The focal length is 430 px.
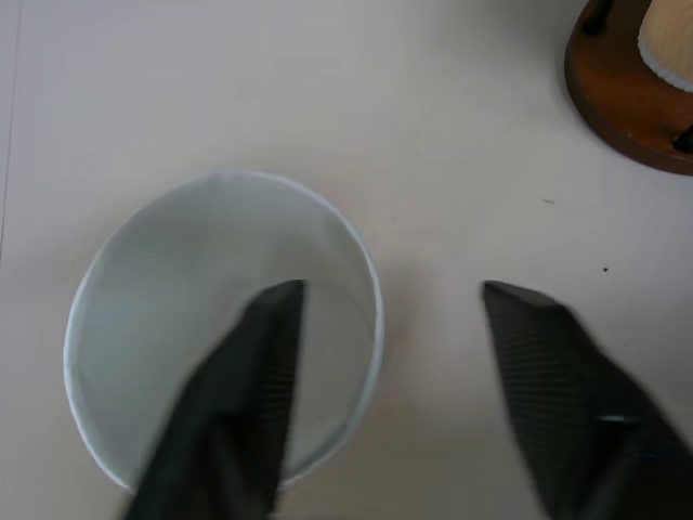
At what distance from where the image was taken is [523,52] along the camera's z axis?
19.2 centimetres

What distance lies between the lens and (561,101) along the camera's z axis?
18.4 cm

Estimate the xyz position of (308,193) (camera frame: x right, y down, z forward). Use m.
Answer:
(-0.009, -0.016, 0.098)

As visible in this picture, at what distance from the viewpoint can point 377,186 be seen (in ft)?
0.602

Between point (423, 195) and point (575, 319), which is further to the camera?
point (423, 195)

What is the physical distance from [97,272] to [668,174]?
20.5 centimetres

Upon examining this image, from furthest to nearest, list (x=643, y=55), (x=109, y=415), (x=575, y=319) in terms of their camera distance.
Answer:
(x=643, y=55)
(x=109, y=415)
(x=575, y=319)

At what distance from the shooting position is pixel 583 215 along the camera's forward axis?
16.8cm

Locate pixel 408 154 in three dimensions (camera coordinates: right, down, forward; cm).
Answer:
(2.7, -4.7, 18.6)

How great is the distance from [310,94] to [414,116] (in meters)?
0.051

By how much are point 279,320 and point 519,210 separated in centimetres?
12.4

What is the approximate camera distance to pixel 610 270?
160 millimetres

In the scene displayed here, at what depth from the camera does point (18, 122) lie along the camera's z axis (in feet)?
0.747

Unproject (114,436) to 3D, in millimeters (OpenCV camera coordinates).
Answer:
(-53, 40, 97)

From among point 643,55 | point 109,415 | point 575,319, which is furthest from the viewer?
point 643,55

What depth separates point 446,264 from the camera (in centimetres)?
16.7

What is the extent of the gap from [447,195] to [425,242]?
0.023 m

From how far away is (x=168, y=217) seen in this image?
0.112m

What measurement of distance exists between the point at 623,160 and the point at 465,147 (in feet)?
0.209

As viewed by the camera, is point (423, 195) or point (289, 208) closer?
point (289, 208)

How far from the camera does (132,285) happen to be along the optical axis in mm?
115

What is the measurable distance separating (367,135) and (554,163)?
0.263 ft

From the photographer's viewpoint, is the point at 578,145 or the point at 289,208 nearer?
the point at 289,208
